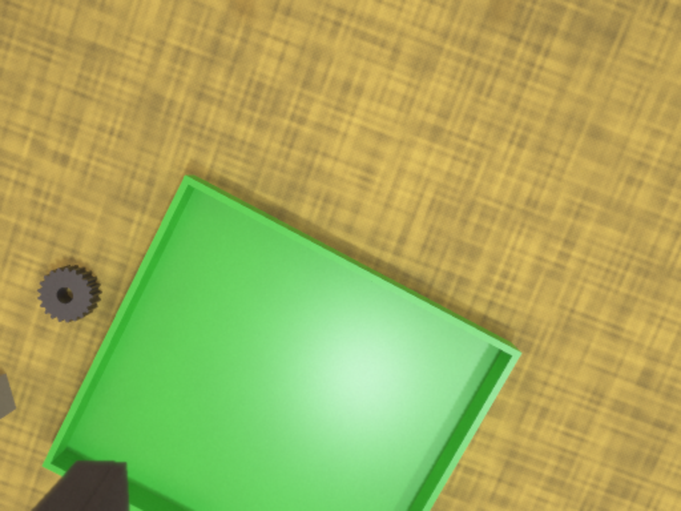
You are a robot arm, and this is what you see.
Prompt: By how much, and which way, is the gear off to the side of the gripper? Measure in cm.
Response: 18.0cm left

Prompt: By how much, and which way, is the tray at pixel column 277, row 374 off to the side of the gripper? Measure in cm.
Response: 5.2cm left

Prompt: By how much, and which way, is the spot at pixel column 454, row 401 off to the side of the gripper? Measure in cm.
Response: 5.7cm right

